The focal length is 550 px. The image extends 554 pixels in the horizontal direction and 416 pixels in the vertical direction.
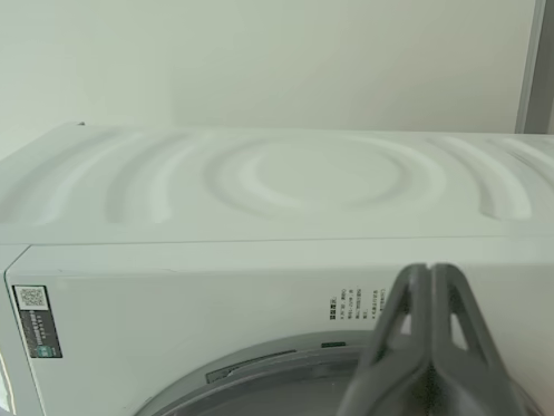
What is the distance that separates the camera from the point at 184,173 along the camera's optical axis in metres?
0.61

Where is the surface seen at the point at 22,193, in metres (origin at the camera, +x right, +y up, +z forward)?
(-0.227, 0.011, 0.569)

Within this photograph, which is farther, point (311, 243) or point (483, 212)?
point (483, 212)

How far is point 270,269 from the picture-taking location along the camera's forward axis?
1.392ft

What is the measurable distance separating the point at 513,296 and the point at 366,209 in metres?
0.16

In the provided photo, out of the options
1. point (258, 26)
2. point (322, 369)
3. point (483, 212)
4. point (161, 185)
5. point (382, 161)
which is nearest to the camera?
point (322, 369)

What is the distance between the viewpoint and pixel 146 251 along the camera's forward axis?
0.45m

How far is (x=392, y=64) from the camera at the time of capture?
0.92 metres

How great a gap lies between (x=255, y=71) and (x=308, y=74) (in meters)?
0.08

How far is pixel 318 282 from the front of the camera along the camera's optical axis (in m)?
0.42

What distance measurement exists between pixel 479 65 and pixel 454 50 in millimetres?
51

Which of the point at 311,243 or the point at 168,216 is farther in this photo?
the point at 168,216

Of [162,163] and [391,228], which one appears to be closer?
[391,228]

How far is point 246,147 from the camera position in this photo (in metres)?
0.71

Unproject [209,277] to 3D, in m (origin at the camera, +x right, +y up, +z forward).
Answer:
(-0.050, -0.052, 0.431)

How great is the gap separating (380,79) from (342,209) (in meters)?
0.49

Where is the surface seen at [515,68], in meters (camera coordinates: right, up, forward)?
(0.402, 0.244, 0.899)

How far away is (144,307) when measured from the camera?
0.44 m

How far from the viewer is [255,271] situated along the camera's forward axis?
1.398 ft

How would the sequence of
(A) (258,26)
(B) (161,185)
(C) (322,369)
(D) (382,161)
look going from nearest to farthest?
(C) (322,369)
(B) (161,185)
(D) (382,161)
(A) (258,26)

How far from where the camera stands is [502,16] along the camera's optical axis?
872 millimetres

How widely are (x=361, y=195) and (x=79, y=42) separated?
23.07 inches

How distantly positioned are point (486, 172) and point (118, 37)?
60.3cm
